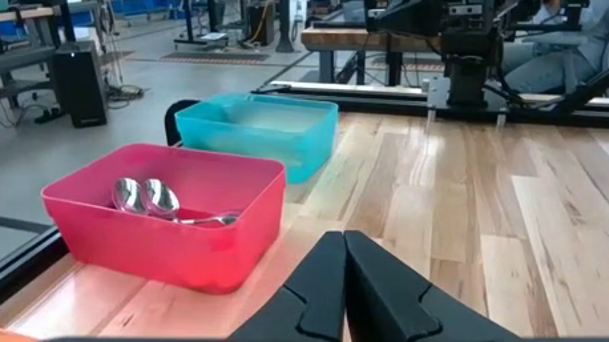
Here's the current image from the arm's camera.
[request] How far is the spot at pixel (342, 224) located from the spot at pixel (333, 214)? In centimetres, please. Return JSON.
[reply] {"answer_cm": 2.0}
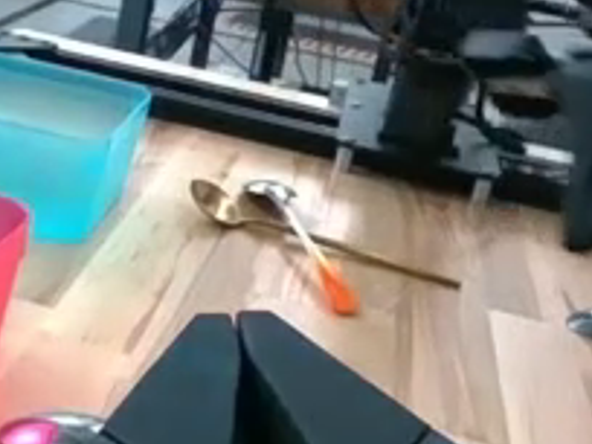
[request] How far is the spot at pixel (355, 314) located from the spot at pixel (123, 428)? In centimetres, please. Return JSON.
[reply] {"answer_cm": 45.7}
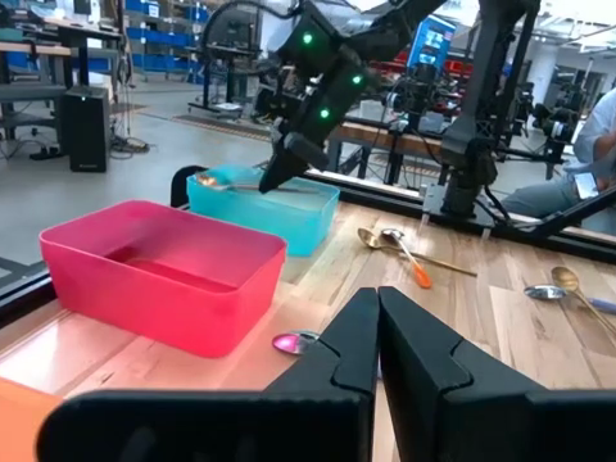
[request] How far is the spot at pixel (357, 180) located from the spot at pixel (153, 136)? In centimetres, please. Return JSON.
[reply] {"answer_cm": 408.4}
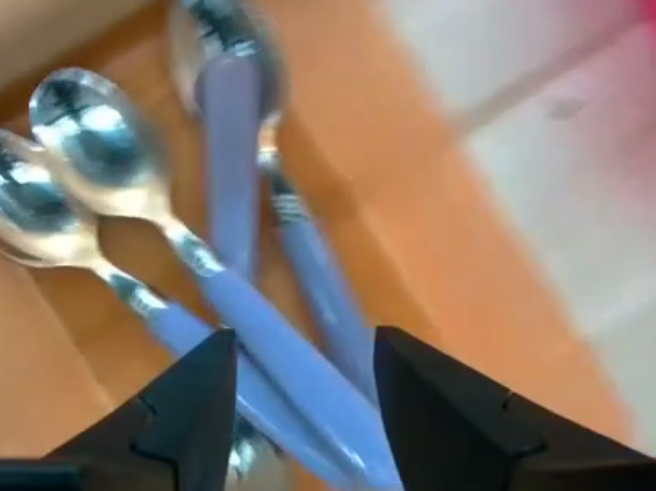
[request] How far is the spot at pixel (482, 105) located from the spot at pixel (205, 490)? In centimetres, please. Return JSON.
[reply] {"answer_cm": 16.8}
